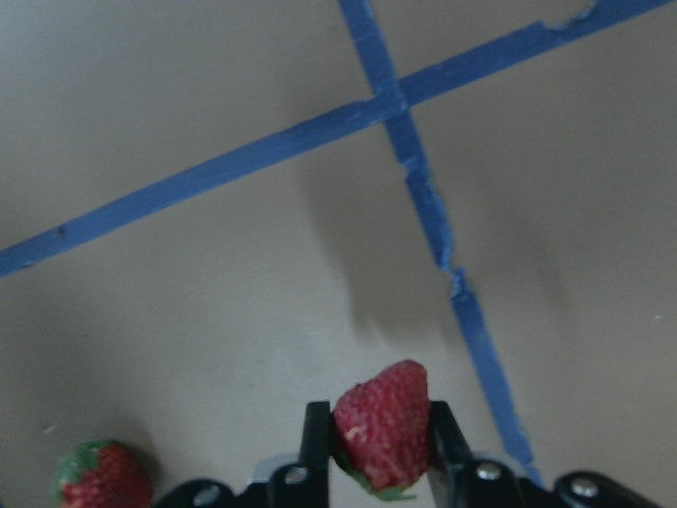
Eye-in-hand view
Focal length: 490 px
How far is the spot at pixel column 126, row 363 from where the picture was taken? 20.3 cm
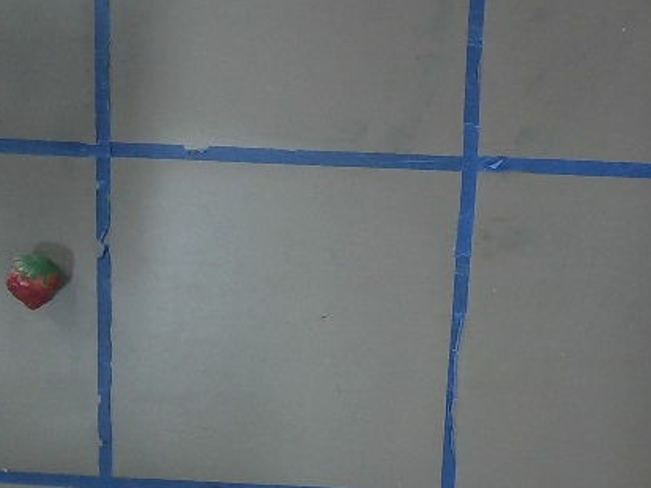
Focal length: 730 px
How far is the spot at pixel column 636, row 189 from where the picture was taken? 46.9 cm
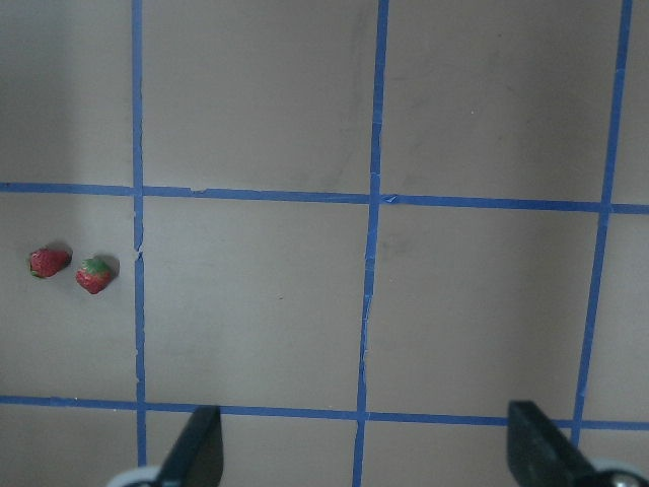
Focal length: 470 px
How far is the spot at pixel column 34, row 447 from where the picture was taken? 52.8 cm
